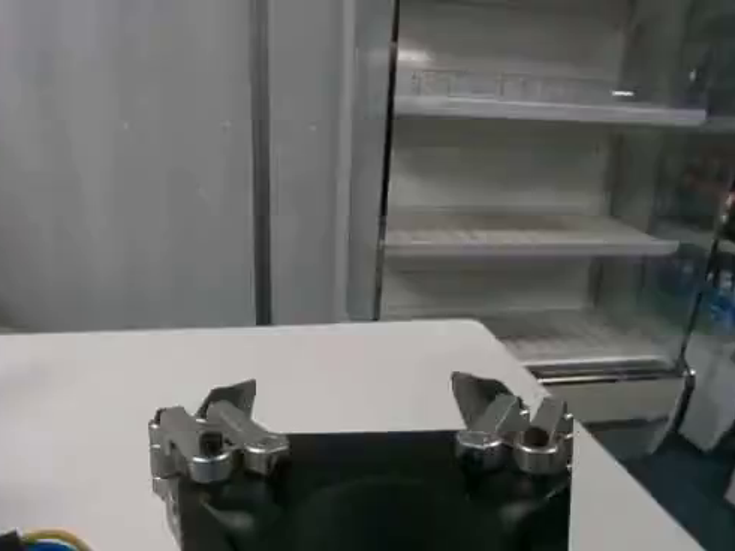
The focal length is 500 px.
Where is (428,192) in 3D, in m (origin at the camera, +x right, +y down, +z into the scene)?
(0.207, -0.281, 1.701)

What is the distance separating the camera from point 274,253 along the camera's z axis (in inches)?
74.92

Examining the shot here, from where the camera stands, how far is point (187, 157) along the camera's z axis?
174.0 centimetres

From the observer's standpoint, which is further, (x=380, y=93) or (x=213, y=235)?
(x=213, y=235)

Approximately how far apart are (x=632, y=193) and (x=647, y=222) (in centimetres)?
13.8

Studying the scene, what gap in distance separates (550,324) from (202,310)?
1.29 metres

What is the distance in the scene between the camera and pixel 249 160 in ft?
5.86

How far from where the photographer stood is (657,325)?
1.58m

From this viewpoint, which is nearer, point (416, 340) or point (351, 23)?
point (416, 340)

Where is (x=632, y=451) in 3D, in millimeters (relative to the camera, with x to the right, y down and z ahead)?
(804, 533, 1519)

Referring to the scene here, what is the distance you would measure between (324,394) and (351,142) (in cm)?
121.7

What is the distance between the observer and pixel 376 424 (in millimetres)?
488

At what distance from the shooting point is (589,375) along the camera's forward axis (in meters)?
1.46

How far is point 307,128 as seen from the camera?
5.871 feet

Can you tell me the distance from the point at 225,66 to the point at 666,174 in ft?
4.83

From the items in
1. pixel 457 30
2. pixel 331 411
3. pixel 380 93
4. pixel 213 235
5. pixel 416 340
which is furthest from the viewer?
pixel 213 235

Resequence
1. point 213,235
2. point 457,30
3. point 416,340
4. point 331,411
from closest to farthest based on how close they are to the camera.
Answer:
point 331,411 → point 416,340 → point 457,30 → point 213,235

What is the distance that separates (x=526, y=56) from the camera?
1640mm

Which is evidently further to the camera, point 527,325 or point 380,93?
point 527,325

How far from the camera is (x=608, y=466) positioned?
452mm

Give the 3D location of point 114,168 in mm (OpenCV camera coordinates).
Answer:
(-887, -375, 1698)

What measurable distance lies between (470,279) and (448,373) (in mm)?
1221

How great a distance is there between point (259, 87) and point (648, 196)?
1348 millimetres
